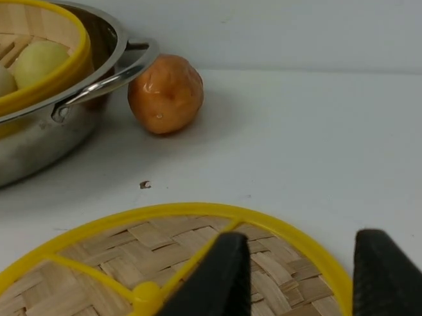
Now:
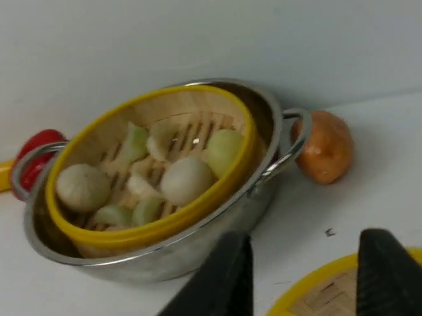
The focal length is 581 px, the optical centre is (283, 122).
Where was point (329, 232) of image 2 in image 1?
[144, 185]
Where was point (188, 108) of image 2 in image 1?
[17, 27]
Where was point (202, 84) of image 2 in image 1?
[42, 0]
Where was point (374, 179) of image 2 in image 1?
[216, 140]
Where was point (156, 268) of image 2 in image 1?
out of view
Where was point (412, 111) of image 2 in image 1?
[277, 87]
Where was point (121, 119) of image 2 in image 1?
out of view
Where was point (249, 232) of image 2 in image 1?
[46, 171]
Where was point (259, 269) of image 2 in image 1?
[43, 210]
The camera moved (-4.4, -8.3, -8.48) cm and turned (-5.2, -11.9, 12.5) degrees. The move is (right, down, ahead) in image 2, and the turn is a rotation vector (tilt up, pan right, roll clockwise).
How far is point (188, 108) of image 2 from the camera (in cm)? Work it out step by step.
Same point in image 1: (17, 27)
Lens distortion: small
Corrected for the turn = (17, 27) rotated by (5.2, 11.9, -12.5) degrees = (130, 25)
Parallax in y = 25 - 108 = -83 px
Pixels from centre = 25 - 122 = -97 px
Depth = (focal length · move down - pixels from centre · move ahead) / parallax = (581 · (-8.3) - (-97) · (-8.48)) / (-83) = (-4822.3 - 822.56) / (-83) = -5644.86 / (-83) = 68.0 cm
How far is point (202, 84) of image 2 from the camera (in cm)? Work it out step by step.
Same point in image 1: (42, 0)
Lens distortion: small
Corrected for the turn = (42, 0) rotated by (5.2, 11.9, -12.5) degrees = (145, -6)
Parallax in y = -6 - 84 = -90 px
Pixels from centre = -6 - 122 = -128 px
Depth = (focal length · move down - pixels from centre · move ahead) / parallax = (581 · (-8.3) - (-128) · (-8.48)) / (-90) = (-4822.3 - 1085.44) / (-90) = -5907.74 / (-90) = 65.6 cm
